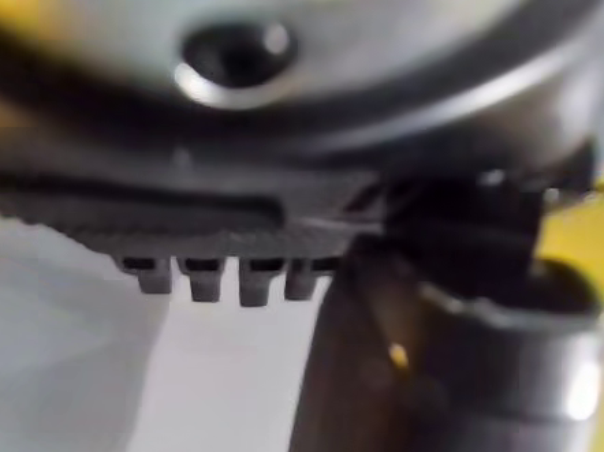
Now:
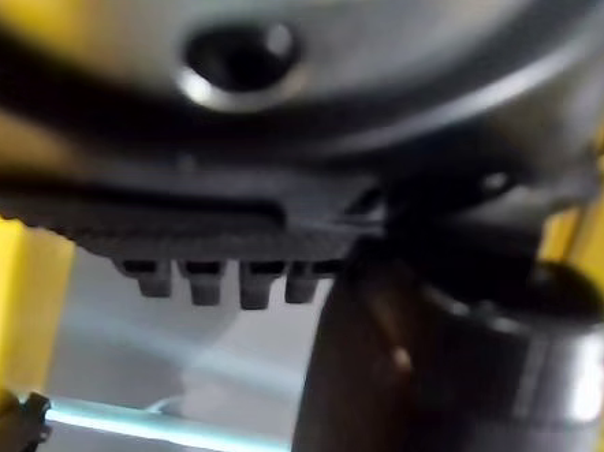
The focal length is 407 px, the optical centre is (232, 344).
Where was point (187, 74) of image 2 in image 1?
moved
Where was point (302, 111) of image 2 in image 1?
on the gripper
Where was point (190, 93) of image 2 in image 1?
moved
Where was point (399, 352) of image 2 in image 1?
on the gripper
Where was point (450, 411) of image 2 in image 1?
on the gripper
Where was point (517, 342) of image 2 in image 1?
on the gripper
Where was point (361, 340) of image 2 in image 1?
on the gripper
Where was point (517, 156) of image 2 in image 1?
on the gripper
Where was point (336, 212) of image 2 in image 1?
on the gripper
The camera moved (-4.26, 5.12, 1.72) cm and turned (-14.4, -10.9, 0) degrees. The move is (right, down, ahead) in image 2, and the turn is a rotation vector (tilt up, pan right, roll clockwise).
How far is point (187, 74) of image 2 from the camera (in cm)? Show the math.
Same point in image 1: it moved, so can't triangulate
Estimated depth ≈ 4.2 cm
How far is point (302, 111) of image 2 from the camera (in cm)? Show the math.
Same point in image 1: it moves with the camera, so can't triangulate
Estimated depth ≈ 4.3 cm
